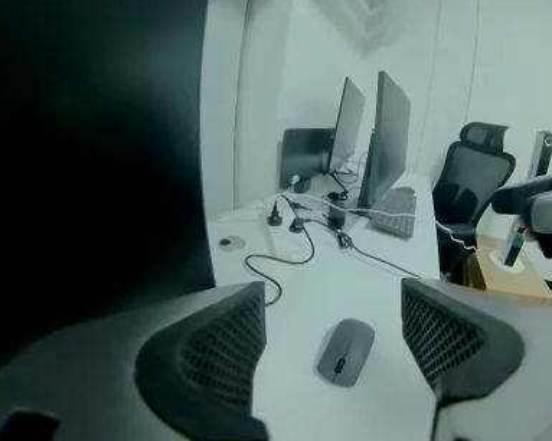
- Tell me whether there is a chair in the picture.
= Yes, there is a dark office chair on the right side.
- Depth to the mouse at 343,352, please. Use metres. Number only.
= 0.279
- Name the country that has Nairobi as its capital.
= Nairobi is the capital of Kenya.
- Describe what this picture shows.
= A gripper's two dark, textured fingers reach over a white desk with a computer mouse, cables, a keyboard and monitors, with an office chair in the background.
